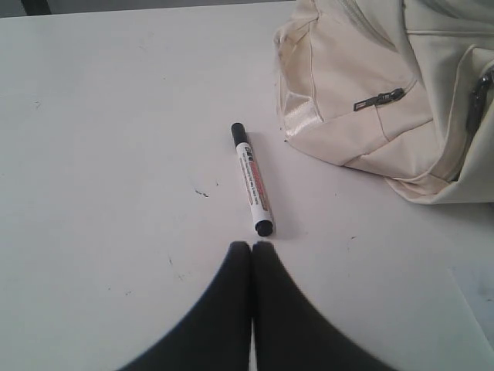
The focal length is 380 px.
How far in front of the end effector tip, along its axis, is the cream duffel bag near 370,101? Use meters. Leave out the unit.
0.24
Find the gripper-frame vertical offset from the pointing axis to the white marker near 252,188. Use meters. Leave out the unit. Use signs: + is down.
0.06
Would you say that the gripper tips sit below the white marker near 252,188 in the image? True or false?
True
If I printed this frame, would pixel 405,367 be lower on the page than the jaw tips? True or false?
True
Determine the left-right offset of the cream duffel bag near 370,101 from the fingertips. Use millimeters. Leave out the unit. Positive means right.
109
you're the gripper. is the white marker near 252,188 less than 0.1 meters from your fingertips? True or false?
False
